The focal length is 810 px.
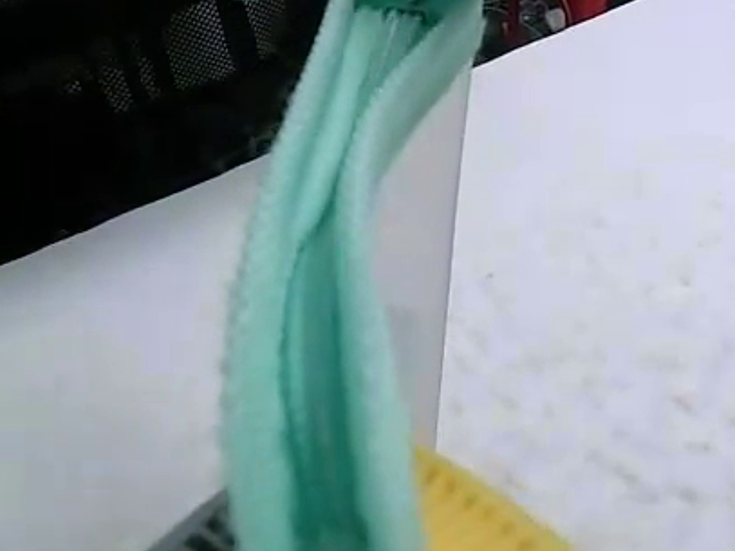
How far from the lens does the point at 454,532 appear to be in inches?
5.05

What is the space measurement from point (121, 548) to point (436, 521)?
0.743 ft

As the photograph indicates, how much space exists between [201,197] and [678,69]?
12.61 inches

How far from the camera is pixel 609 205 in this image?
434mm

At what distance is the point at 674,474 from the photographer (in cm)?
29.8

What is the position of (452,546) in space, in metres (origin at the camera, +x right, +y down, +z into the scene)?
(0.013, 0.042, 0.126)

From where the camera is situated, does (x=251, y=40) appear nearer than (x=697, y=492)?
No

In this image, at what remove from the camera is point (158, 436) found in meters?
0.362

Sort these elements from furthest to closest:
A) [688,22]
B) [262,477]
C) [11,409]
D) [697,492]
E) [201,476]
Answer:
[688,22], [11,409], [201,476], [697,492], [262,477]

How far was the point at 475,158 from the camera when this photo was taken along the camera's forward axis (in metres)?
0.493

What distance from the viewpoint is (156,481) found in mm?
343

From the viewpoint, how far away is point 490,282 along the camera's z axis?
15.83 inches

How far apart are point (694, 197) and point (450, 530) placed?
0.346 metres

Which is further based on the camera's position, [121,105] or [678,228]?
[121,105]

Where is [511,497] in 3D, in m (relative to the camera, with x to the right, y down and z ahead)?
(0.054, 0.084, 0.303)

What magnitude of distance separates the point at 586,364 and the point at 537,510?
0.253 feet

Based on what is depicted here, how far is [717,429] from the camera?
12.20 inches
